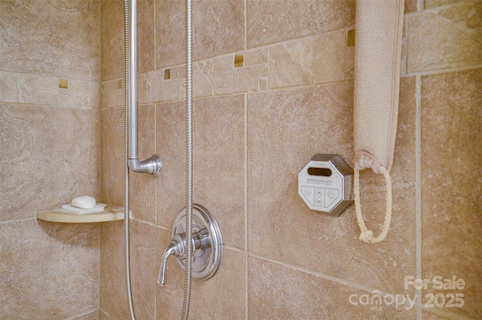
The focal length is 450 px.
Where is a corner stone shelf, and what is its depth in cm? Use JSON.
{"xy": [81, 218], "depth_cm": 123.0}
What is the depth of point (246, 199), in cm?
96.8
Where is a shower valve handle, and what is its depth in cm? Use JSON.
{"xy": [180, 250], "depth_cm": 101.9}
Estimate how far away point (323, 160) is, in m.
0.804
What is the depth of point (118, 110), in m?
1.366
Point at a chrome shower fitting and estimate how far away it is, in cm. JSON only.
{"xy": [199, 242], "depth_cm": 103.2}
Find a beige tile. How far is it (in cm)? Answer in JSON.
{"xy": [290, 214], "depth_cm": 89.1}
